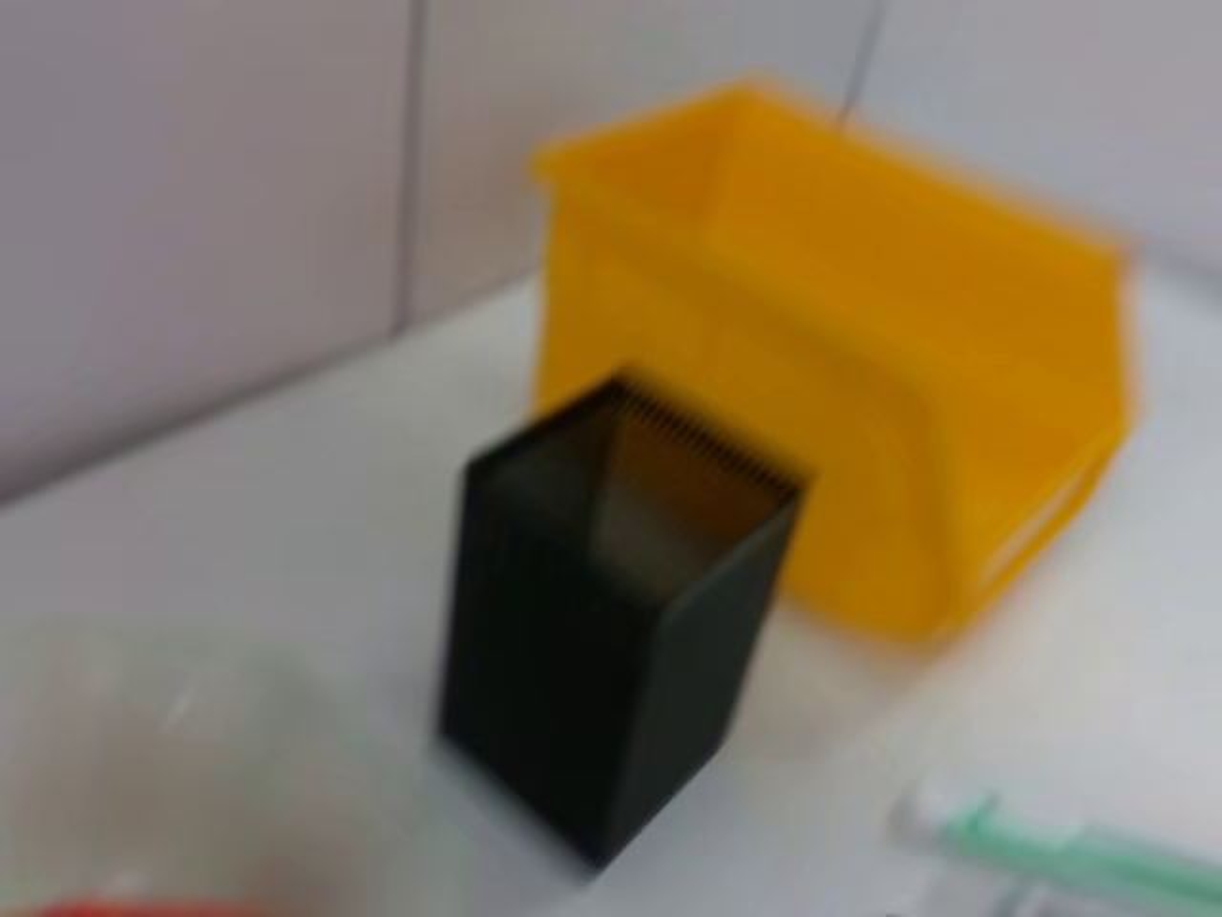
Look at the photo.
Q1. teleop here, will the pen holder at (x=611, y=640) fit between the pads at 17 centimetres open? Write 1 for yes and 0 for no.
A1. 1

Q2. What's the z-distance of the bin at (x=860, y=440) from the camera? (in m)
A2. ~0.39 metres

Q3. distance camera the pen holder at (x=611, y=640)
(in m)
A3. ~0.31 metres

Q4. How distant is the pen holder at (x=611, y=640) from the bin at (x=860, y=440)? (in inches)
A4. ~5 inches

